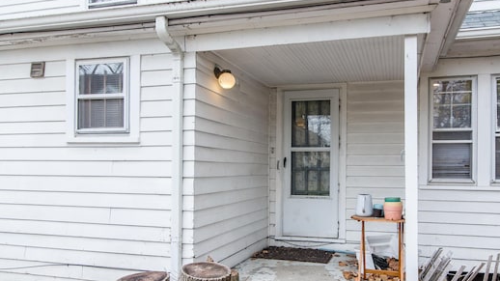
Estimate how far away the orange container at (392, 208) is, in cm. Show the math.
Edges: (392, 197), (392, 220)
Real span ≈ 21.9 cm
Apparent span = 220 − 197 = 23 px
Focal length ≈ 380 px
Distance = focal length × real span ÷ apparent span = 380 × 21.9 ÷ 23 = 361.8 cm
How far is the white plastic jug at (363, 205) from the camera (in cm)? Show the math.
Edges: (364, 193), (364, 216)
Real span ≈ 22.8 cm
Apparent span = 216 − 193 = 23 px
Distance = focal length × real span ÷ apparent span = 380 × 22.8 ÷ 23 = 376.7 cm
